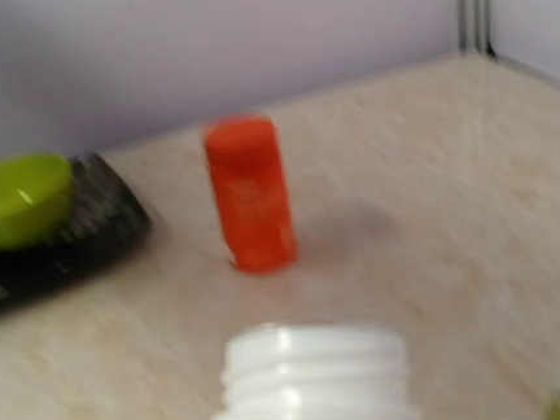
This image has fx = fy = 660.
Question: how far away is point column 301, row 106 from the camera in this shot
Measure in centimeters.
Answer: 75.8 centimeters

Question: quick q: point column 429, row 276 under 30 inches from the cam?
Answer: yes

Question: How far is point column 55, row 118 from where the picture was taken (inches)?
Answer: 28.7 inches

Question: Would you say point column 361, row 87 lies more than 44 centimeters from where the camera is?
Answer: yes

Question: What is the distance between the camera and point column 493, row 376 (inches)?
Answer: 14.2 inches

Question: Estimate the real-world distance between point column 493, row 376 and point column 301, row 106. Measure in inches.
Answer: 18.2 inches

